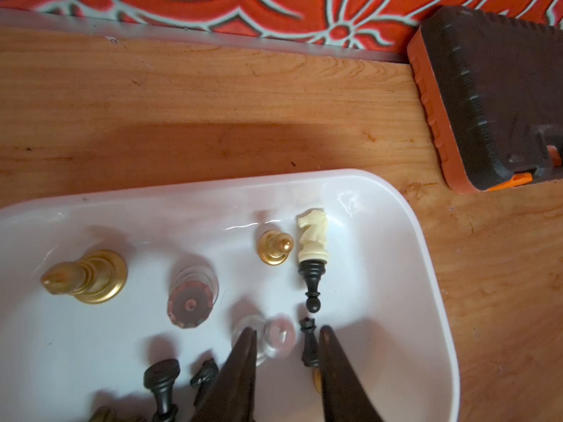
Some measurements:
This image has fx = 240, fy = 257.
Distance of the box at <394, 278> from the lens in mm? About 176 mm.
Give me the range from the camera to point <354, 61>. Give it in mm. About 261 mm.
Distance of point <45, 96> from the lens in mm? About 167 mm.
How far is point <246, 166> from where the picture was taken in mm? About 199 mm.
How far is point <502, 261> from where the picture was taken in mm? About 267 mm.
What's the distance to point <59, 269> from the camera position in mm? About 106 mm.
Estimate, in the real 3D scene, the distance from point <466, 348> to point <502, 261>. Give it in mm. About 109 mm.
